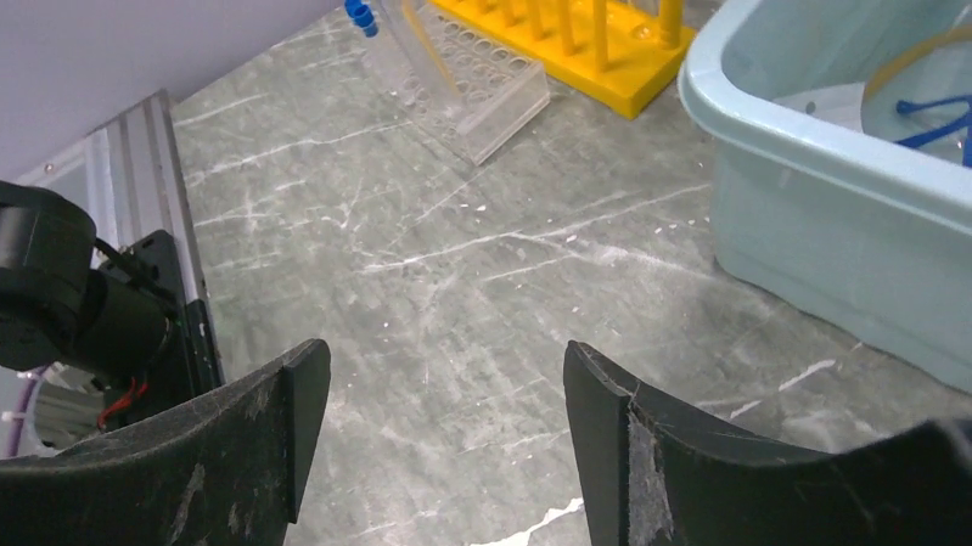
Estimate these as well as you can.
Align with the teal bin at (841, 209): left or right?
right

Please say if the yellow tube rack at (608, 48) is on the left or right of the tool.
right

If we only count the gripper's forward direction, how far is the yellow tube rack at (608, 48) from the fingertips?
11.6 inches

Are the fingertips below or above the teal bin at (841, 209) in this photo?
below

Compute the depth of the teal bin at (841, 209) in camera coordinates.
7.1 inches

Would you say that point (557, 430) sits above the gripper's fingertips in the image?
no

